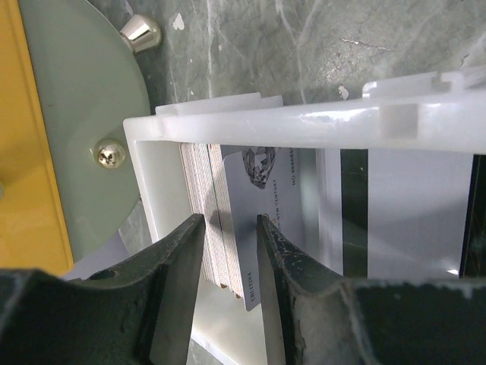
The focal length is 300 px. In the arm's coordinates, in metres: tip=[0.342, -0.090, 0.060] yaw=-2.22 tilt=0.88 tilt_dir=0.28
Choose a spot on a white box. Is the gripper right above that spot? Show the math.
White box: pixel (304, 122)
Spot straight below the gripper: (244, 222)
Gap right in the picture ≈ 0.046 m
Gap up in the picture ≈ 0.058 m
Picture right, in the arm's axes = (cos(yaw), sin(yaw)) = (cos(-2.22), sin(-2.22)) = (-0.605, -0.797)
Picture up, in the arm's axes = (-sin(yaw), cos(yaw)) = (0.797, -0.605)
Move = gap right · picture right + gap up · picture up = 0.046 · (-0.605, -0.797) + 0.058 · (0.797, -0.605) = (0.018, -0.072) m
New position = tip + move = (0.342, -0.090) + (0.018, -0.072) = (0.360, -0.162) m
Length of the move = √(0.018² + (-0.072)²) = 0.074 m
Lined up (within 0.02 m)? 0.074 ≥ 0.02, so no
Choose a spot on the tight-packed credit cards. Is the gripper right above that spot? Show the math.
Tight-packed credit cards: pixel (254, 171)
Spot straight below the gripper: (244, 222)
Gap right in the picture ≈ 0.005 m
Gap up in the picture ≈ 0.028 m
Picture right, in the arm's axes = (cos(yaw), sin(yaw)) = (cos(-2.22), sin(-2.22)) = (-0.605, -0.797)
Picture up, in the arm's axes = (-sin(yaw), cos(yaw)) = (0.797, -0.605)
Move = gap right · picture right + gap up · picture up = 0.005 · (-0.605, -0.797) + 0.028 · (0.797, -0.605) = (0.019, -0.021) m
New position = tip + move = (0.342, -0.090) + (0.019, -0.021) = (0.361, -0.111) m
Length of the move = √(0.019² + (-0.021)²) = 0.028 m
Lined up (within 0.02 m)? 0.028 ≥ 0.02, so no
